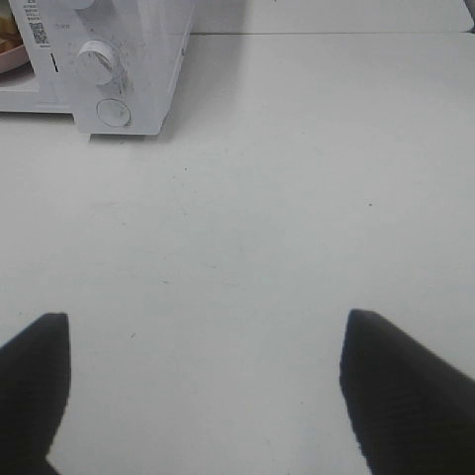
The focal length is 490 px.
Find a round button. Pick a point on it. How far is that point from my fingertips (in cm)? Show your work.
Where the fingertips would meet: at (206, 346), depth ≈ 12.0 cm
Round button: at (112, 111), depth ≈ 51.9 cm
Ahead = object depth − fingertip depth = 51.9 − 12.0 = 39.9 cm
Right of the fingertips ≈ -9.8 cm
Down from the fingertips ≈ -14.3 cm
Distance = √(ahead² + right² + down²) = √(39.9² + (-9.8)² + (-14.3)²) = 43.5 cm
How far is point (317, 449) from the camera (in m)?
0.329
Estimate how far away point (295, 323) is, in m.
0.392
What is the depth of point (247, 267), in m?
0.430
